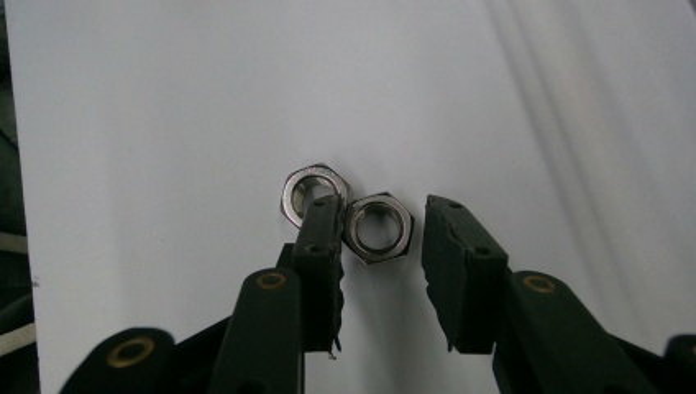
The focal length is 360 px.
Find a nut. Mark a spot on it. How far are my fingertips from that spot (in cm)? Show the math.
Where the fingertips would meet: at (375, 217), depth ≈ 11.2 cm
Nut: at (380, 204), depth ≈ 9.2 cm
Ahead = object depth − fingertip depth = 9.2 − 11.2 = -2.0 cm
Right of the fingertips ≈ 0.0 cm
Down from the fingertips ≈ -0.5 cm
Straight-line distance = √(ahead² + right² + down²) = √((-2.0)² + 0.0² + (-0.5)²) = 2.1 cm
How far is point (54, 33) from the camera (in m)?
0.15
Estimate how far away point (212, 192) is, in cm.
13.0
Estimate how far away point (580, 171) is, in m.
0.12
